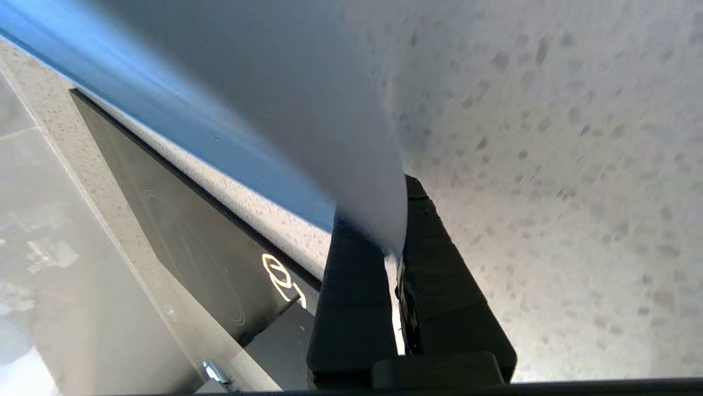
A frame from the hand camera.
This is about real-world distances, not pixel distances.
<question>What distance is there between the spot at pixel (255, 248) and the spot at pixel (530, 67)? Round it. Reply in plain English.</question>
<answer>Estimated: 22 cm.</answer>
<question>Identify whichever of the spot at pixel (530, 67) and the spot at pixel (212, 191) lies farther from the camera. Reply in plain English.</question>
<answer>The spot at pixel (212, 191) is deeper.</answer>
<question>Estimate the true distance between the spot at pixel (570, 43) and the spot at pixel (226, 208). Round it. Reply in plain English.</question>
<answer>About 25 cm apart.</answer>
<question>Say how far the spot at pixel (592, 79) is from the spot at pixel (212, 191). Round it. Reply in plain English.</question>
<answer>Just about 26 cm.</answer>
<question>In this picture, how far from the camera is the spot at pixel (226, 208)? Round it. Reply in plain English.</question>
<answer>It's roughly 27 cm from the lens.</answer>
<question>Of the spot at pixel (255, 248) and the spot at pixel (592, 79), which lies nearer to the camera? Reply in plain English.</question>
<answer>The spot at pixel (592, 79) is closest.</answer>
